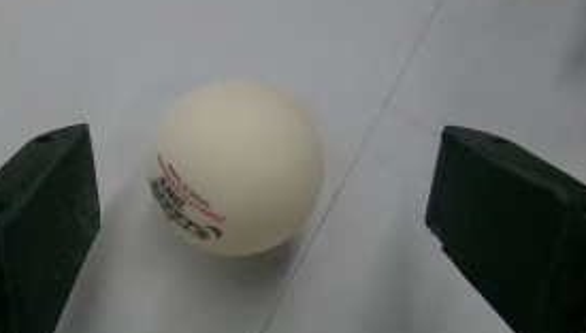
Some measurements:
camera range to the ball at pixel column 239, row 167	3.5in.
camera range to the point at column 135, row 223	4.5in.
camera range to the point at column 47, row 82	4.8in.
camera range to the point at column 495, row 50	7.2in.
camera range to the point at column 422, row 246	5.4in.
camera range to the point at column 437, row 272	5.3in.
